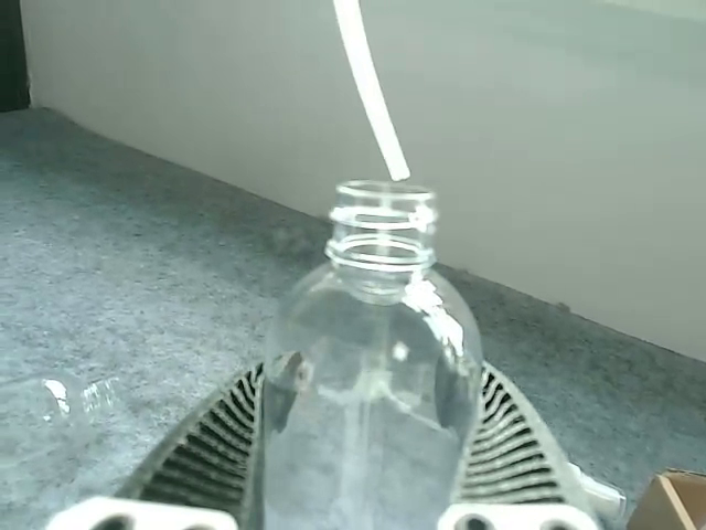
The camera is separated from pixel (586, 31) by fifteen inches.
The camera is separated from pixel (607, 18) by fourteen inches.
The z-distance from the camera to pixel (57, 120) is twenty-five inches.
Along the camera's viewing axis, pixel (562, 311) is eighteen inches out.
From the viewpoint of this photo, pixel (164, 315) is thirteen inches away.
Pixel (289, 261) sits seventeen inches from the camera.
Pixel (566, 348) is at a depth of sixteen inches.
